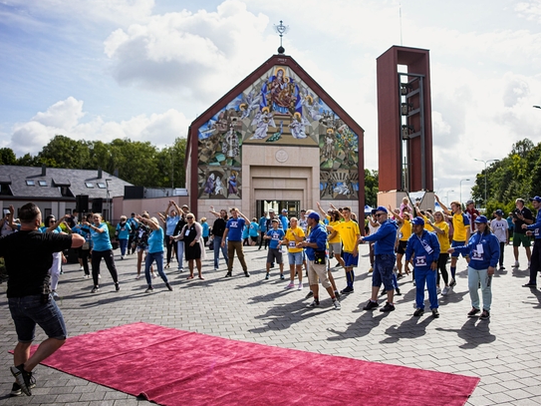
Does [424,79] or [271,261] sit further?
[424,79]

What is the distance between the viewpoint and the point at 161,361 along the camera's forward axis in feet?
19.1

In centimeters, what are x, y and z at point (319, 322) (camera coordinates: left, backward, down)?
(-85, -774, 207)

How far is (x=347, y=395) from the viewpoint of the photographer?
177 inches

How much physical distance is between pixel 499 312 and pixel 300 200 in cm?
2760

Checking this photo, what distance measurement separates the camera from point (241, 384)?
4929mm

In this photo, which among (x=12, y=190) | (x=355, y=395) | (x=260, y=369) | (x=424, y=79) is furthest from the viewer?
(x=12, y=190)

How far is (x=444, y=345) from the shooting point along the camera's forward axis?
621 cm

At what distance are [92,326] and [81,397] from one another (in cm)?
334

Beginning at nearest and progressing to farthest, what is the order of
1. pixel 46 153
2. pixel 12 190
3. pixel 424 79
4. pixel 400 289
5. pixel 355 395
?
pixel 355 395, pixel 400 289, pixel 424 79, pixel 12 190, pixel 46 153

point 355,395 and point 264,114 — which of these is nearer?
point 355,395

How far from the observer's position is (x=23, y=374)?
4.77 m

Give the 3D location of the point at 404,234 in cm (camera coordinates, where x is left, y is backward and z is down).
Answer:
(-380, -1252, 90)

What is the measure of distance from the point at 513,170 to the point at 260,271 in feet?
250

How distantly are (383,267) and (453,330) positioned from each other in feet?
6.12

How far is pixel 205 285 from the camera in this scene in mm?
12259

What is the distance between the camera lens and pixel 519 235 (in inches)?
583

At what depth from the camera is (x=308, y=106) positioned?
35.5 m

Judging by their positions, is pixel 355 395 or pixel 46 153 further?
pixel 46 153

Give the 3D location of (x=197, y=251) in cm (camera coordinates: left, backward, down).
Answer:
(212, -1327, 143)

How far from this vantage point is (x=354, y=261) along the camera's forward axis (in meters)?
11.3

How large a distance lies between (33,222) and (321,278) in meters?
5.49

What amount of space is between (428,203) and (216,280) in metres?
22.8
